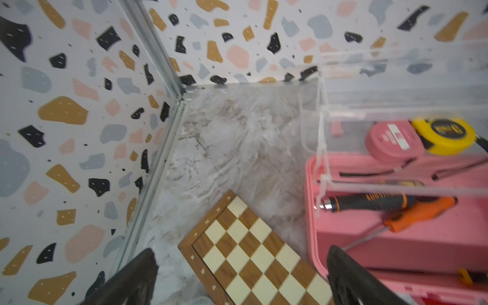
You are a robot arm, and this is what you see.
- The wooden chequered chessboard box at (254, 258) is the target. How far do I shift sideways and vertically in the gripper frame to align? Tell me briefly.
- It's 19 mm to the right and 147 mm down.
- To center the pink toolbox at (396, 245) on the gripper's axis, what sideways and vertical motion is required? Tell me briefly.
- Shift 233 mm to the right and 137 mm down.
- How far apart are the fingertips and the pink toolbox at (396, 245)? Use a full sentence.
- The gap from the gripper tips to the pink toolbox at (396, 245) is around 292 mm.
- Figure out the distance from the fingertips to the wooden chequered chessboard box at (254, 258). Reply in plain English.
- Distance from the fingertips to the wooden chequered chessboard box at (254, 258): 178 mm.
